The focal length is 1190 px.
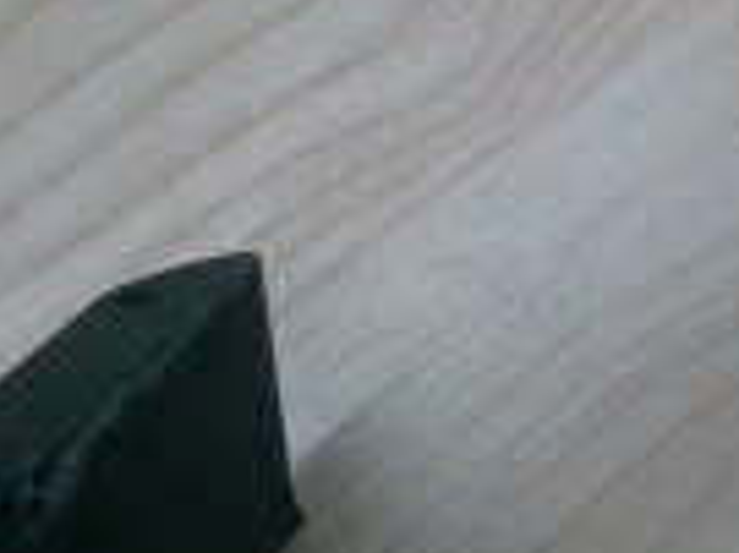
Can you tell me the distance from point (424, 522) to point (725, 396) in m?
0.028

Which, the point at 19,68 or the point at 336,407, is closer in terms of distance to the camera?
the point at 336,407

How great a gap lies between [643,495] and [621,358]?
13 millimetres

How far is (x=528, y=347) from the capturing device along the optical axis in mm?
107

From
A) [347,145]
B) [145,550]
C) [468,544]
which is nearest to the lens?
[145,550]

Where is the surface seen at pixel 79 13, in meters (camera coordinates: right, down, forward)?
(-0.028, -0.027, 0.135)

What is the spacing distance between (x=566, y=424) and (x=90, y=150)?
0.055 meters

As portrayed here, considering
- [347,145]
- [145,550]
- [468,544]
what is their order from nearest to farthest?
1. [145,550]
2. [468,544]
3. [347,145]

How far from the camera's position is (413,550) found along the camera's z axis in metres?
0.100

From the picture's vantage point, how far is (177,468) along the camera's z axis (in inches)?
3.23

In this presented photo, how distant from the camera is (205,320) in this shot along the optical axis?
0.283ft

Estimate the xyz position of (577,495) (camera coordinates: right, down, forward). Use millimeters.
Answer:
(18, 19, 100)

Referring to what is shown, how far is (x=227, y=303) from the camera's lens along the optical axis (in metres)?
0.089

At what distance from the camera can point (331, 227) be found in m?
0.117

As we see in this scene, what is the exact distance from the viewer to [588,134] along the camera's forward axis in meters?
0.116

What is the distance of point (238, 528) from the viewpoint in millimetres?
89

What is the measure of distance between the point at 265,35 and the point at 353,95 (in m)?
0.012

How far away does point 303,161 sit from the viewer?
12.1 cm

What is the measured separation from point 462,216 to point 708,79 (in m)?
0.029

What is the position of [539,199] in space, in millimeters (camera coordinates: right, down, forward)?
(16, -7, 114)

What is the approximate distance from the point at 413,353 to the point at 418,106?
2.7 cm

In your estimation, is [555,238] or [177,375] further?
[555,238]
